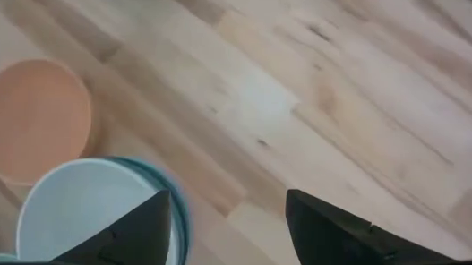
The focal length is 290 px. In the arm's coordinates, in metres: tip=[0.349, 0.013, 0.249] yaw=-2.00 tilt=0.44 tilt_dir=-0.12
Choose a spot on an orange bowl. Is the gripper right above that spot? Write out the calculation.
Orange bowl: at (32, 120)
Going straight down, the gripper lands at: (237, 177)
Error right in the image ≈ -0.271 m
Error up in the image ≈ 0.074 m
Image right, in the arm's axes = (cos(yaw), sin(yaw)) = (cos(-2.00), sin(-2.00)) = (-0.416, -0.909)
Image up, in the arm's axes = (-sin(yaw), cos(yaw)) = (0.909, -0.416)
Move = error right × image right + error up × image up = -0.271 × (-0.416, -0.909) + 0.074 × (0.909, -0.416) = (0.180, 0.216) m
Target = tip + move = (0.349, 0.013) + (0.180, 0.216) = (0.529, 0.229) m
Distance to move = √(0.180² + 0.216²) = 0.281 m
Lined up (within 0.02 m)? 0.281 ≥ 0.02, so no
